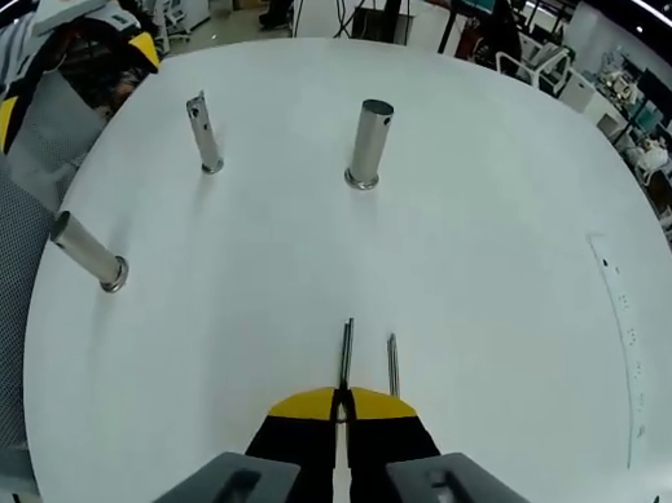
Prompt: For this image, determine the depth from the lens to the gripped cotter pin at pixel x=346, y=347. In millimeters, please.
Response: 139

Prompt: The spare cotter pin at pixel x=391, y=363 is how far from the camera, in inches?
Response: 5.4

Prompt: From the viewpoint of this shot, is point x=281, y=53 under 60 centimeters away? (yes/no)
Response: Yes

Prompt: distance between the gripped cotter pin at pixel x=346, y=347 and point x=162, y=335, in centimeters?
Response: 10.6

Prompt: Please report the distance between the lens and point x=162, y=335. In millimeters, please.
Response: 130

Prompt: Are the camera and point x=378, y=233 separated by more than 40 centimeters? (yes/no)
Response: No

